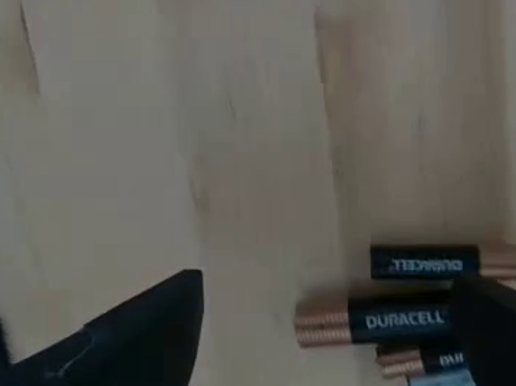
**Question:** If a waterline drawn on the image rose steadily from its bottom edge, which of the slim blue-and-silver battery at <449, 385> or the Duracell battery at <495, 260> would it reach last?
**Answer:** the Duracell battery

**Question:** In photo terms, if a rope tied to the Duracell battery at <495, 260> is pulled leftwards, does the Duracell battery at <495, 260> move toward the centre or away from the centre?
**Answer:** toward the centre

